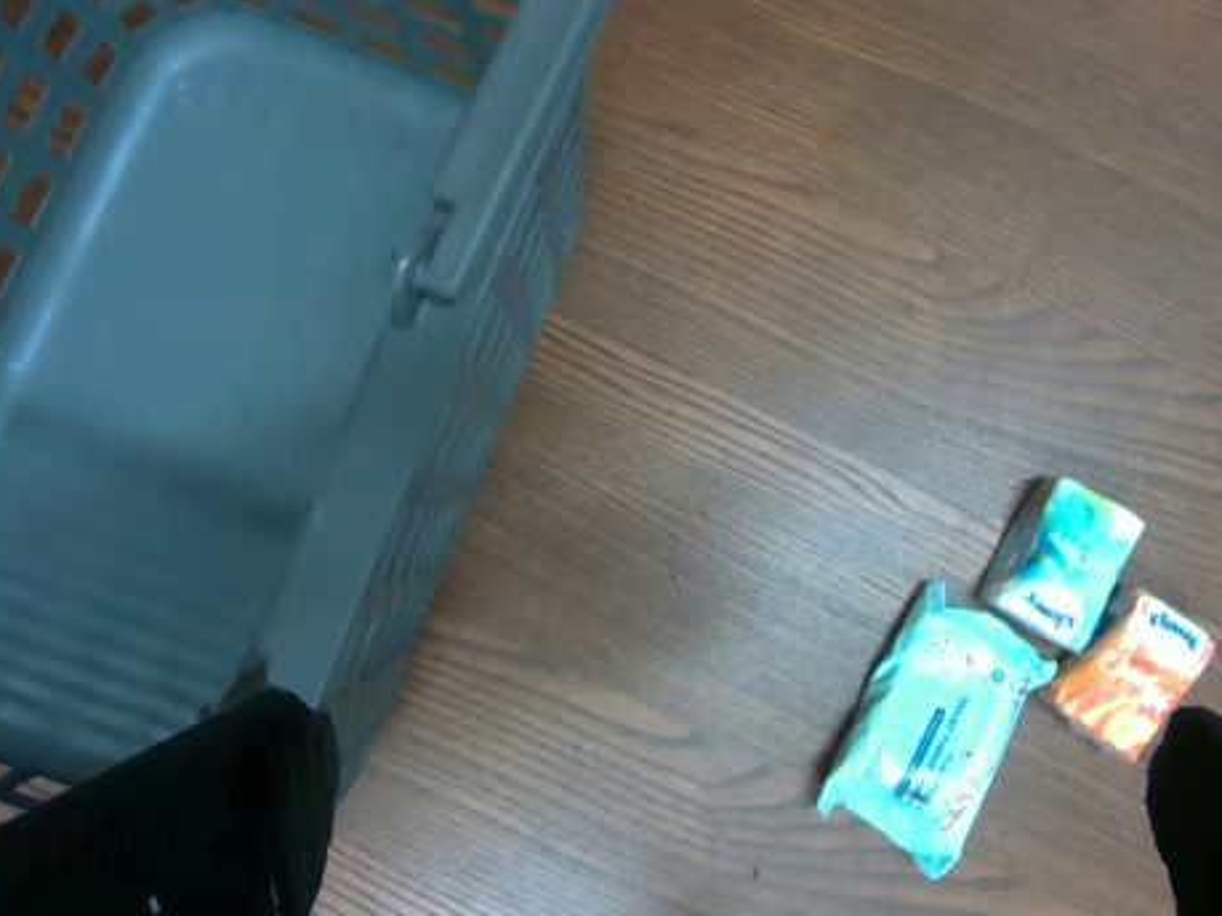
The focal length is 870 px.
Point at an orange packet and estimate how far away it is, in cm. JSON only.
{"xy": [1124, 680], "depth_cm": 42.3}
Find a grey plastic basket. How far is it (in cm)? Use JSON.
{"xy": [232, 166], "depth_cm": 42.3}
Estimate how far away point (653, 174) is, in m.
0.460
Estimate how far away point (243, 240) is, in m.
0.420
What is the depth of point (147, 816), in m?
0.070
